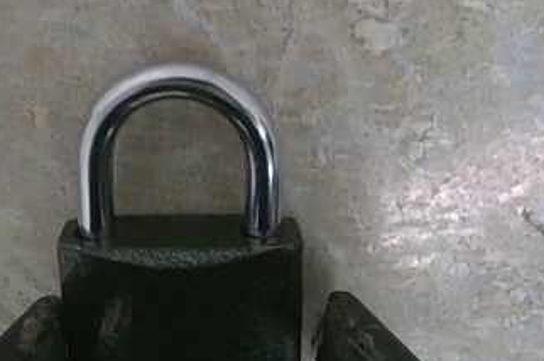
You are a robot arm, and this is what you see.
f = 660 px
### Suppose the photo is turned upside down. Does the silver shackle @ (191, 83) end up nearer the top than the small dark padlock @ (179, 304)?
No

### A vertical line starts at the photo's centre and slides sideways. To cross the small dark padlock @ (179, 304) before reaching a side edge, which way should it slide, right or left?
Left

